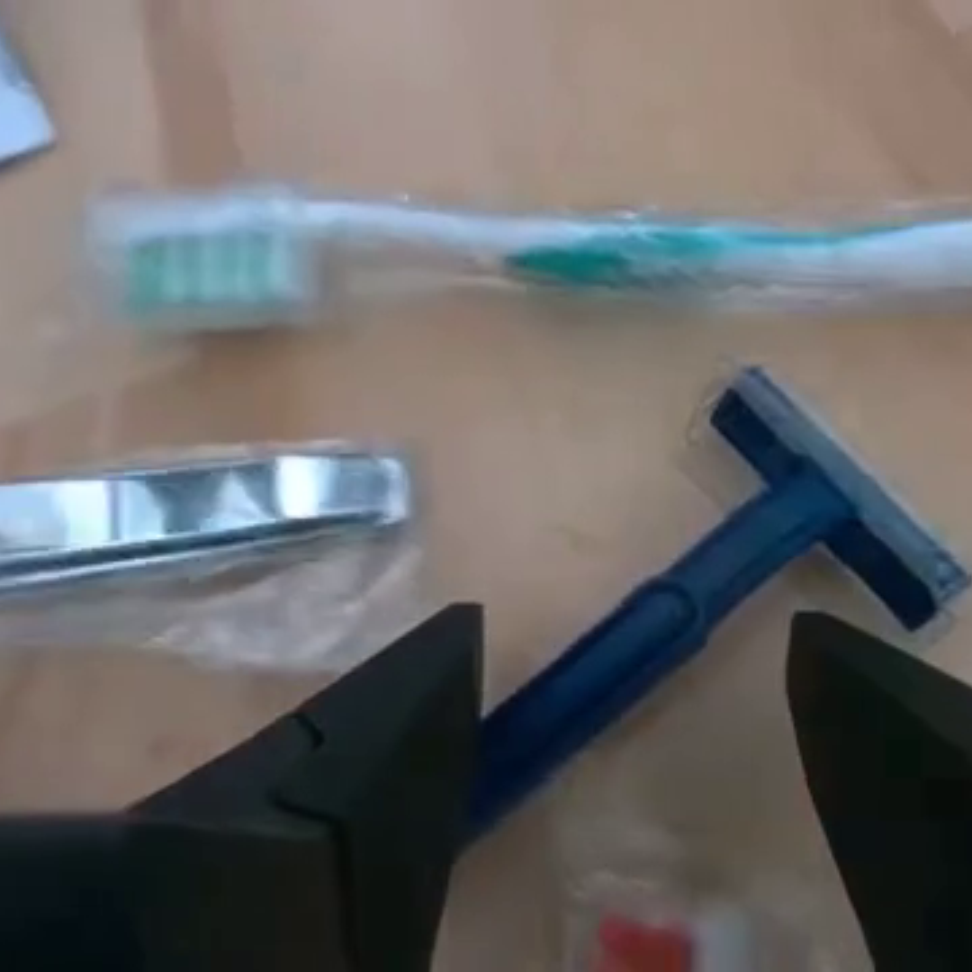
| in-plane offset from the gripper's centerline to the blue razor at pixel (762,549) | right 13 mm, up 10 mm |
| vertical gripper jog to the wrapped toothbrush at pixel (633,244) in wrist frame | up 44 mm |
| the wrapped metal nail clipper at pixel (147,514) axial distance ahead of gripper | 20 mm |
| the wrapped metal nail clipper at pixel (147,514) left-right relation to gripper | left |
